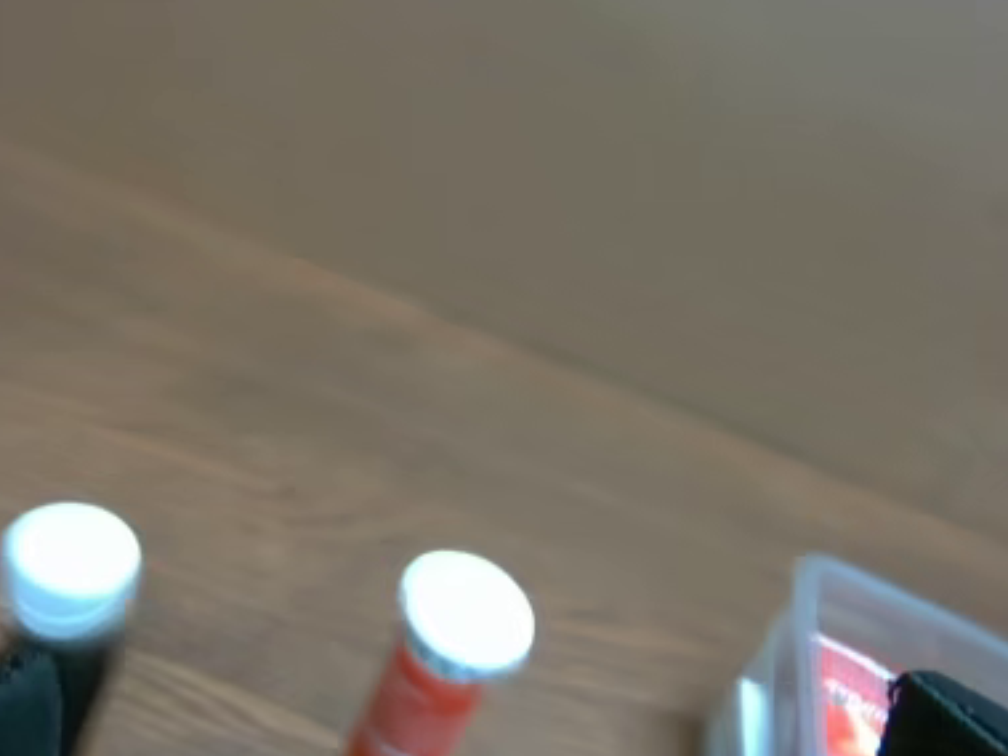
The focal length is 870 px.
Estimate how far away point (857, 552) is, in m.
0.586
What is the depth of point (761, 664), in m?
0.387
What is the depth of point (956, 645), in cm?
36.3
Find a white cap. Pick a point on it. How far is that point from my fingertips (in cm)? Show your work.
Where the fingertips would meet: pixel (460, 705), depth ≈ 9.5 cm
White cap: pixel (73, 547), depth ≈ 21.7 cm
Ahead = object depth - fingertip depth = 21.7 - 9.5 = 12.2 cm
Right of the fingertips ≈ -9.9 cm
Down from the fingertips ≈ 0.4 cm
Distance = √(ahead² + right² + down²) = √(12.2² + (-9.9)² + 0.4²) = 15.7 cm
